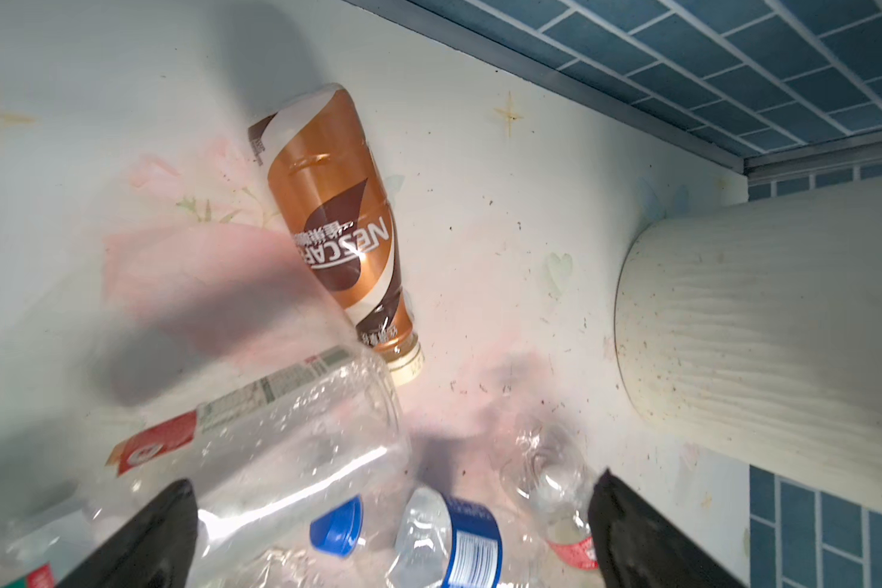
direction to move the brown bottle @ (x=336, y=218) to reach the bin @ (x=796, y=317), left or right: right
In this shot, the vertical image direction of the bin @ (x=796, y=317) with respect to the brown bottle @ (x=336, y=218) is down.
